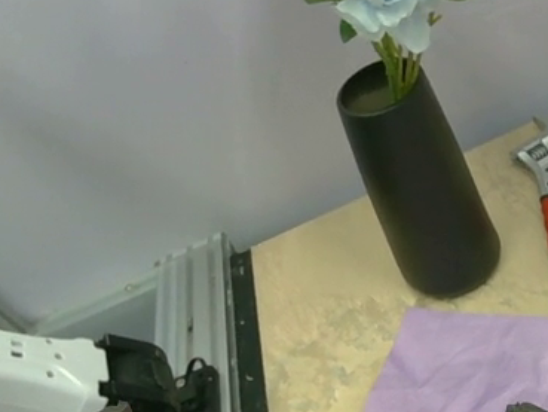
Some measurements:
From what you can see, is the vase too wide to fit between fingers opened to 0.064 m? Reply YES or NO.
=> YES
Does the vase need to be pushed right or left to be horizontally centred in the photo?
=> Left
